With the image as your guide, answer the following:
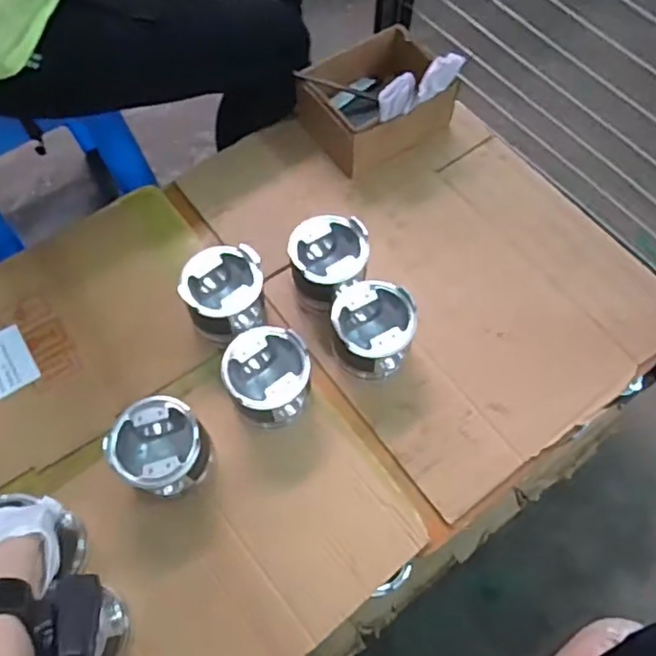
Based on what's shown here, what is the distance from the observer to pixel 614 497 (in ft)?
3.356

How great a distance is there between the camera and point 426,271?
83.3 centimetres

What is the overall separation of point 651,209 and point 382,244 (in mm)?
362

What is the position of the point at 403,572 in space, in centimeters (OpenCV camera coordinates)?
(8.6, 28.0, 68.7)

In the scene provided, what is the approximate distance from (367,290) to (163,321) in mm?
295

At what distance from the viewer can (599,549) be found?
99.9 cm

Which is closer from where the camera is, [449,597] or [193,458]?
[193,458]

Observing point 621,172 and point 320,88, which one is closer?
point 621,172

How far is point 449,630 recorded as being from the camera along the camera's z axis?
97.0 cm

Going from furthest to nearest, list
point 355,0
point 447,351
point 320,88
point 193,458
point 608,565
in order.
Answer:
1. point 355,0
2. point 608,565
3. point 320,88
4. point 447,351
5. point 193,458

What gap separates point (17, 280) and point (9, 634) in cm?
54.8

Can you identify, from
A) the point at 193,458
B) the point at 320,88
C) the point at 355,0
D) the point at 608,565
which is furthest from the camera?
the point at 355,0

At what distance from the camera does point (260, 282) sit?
2.396 ft

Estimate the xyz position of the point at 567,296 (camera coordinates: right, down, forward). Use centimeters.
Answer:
(32.2, -4.2, 80.7)

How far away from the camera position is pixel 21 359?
78.1 cm

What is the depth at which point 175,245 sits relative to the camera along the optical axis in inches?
33.91

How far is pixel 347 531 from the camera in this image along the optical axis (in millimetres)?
696

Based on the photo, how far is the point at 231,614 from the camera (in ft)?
2.152

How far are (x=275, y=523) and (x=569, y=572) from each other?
1.887ft

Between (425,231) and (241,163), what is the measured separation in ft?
0.964

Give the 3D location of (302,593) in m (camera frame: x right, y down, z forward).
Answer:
(-0.028, 0.294, 0.665)

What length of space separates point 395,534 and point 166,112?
1041mm

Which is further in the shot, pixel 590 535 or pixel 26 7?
pixel 590 535
